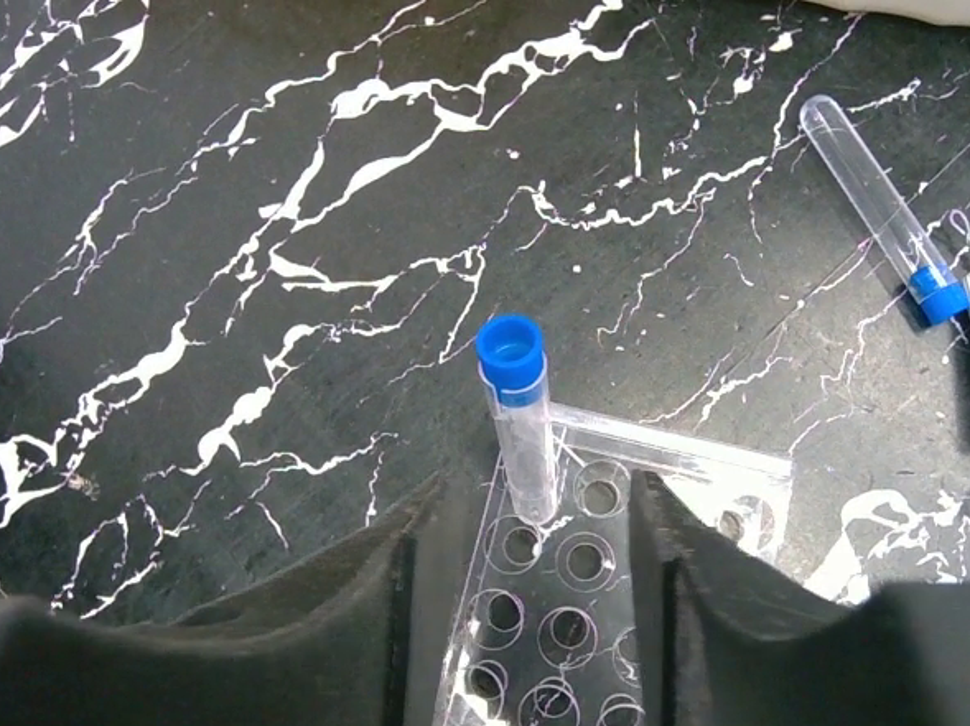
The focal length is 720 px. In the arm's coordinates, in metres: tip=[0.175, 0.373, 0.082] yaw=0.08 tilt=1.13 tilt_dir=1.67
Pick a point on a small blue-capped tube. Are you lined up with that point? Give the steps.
Small blue-capped tube: at (904, 242)
Where the gripper would land if it went straight down: (559, 515)
Gap right in the image: about 0.109 m
Gap up in the image: about 0.083 m
Image right, in the arm's axes = (cos(yaw), sin(yaw)) = (cos(0.08), sin(0.08)) = (0.997, 0.080)
Image up, in the arm's axes = (-sin(yaw), cos(yaw)) = (-0.080, 0.997)
Move = gap right * image right + gap up * image up = 0.109 * (0.997, 0.080) + 0.083 * (-0.080, 0.997) = (0.102, 0.091) m
Target = tip + move = (0.175, 0.373) + (0.102, 0.091) = (0.277, 0.464) m
Distance to move = sqrt(0.102^2 + 0.091^2) = 0.137 m
Lined up (within 0.02 m)? 0.137 >= 0.02, so no
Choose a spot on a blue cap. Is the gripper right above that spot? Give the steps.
Blue cap: at (512, 336)
Where the gripper would land if it went straight down: (559, 515)
Gap right in the image: about -0.004 m
Gap up in the image: about 0.026 m
Image right, in the arm's axes = (cos(yaw), sin(yaw)) = (cos(0.08), sin(0.08)) = (0.997, 0.080)
Image up, in the arm's axes = (-sin(yaw), cos(yaw)) = (-0.080, 0.997)
Move = gap right * image right + gap up * image up = -0.004 * (0.997, 0.080) + 0.026 * (-0.080, 0.997) = (-0.006, 0.026) m
Target = tip + move = (0.175, 0.373) + (-0.006, 0.026) = (0.169, 0.399) m
Distance to move = sqrt((-0.006)^2 + 0.026^2) = 0.027 m
Lined up (within 0.02 m)? 0.027 >= 0.02, so no
